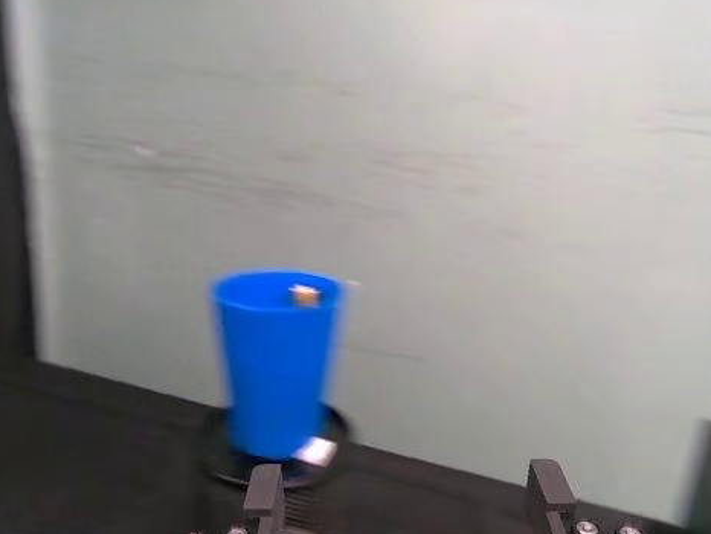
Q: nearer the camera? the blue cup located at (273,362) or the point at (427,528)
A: blue cup located at (273,362)
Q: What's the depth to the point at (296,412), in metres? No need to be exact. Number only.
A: 0.29
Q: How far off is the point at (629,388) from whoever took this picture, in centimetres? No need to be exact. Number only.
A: 70
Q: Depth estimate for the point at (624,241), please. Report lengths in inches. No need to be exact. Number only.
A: 26
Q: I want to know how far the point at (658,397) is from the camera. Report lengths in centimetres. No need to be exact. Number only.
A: 70
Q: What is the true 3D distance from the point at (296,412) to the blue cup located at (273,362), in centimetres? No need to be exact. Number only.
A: 3
